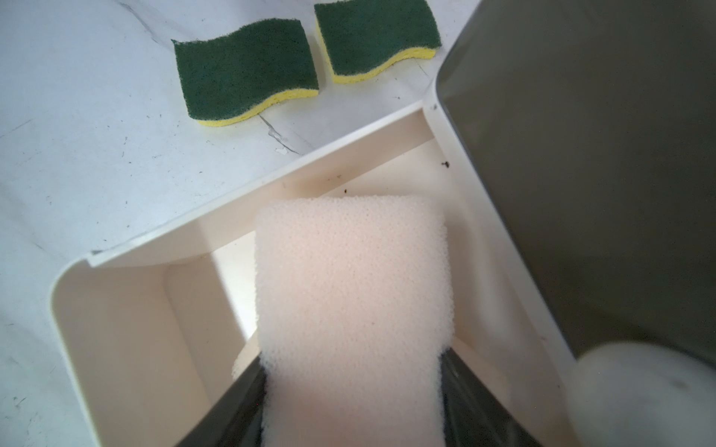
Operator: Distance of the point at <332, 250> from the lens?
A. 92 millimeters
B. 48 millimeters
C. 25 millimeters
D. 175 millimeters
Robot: A.
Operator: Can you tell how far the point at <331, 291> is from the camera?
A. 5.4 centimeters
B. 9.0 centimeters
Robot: B.
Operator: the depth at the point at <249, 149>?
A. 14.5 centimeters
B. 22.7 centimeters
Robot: B.
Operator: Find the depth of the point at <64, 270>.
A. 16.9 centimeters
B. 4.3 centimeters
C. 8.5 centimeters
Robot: C.
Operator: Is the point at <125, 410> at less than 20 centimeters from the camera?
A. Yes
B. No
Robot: A.
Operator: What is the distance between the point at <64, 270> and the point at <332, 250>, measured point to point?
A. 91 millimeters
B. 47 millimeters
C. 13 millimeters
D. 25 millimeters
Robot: A.
